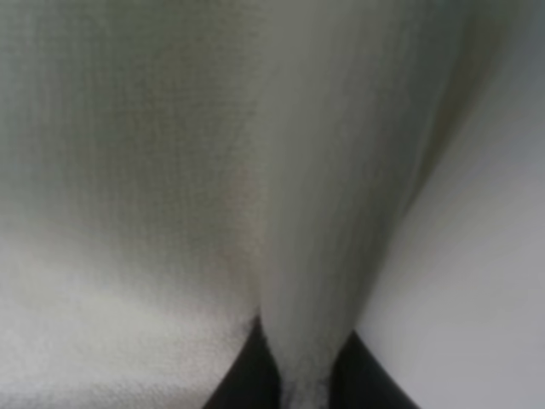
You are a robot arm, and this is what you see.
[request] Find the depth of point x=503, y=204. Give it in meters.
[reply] 0.107 m.
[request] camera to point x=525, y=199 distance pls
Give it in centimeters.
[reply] 10.7 cm.
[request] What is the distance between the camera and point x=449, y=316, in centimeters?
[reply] 12.0 cm.
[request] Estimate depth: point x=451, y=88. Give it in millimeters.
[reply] 97 mm.
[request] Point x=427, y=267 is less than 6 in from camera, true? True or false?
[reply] True.
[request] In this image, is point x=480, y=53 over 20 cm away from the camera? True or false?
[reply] False.
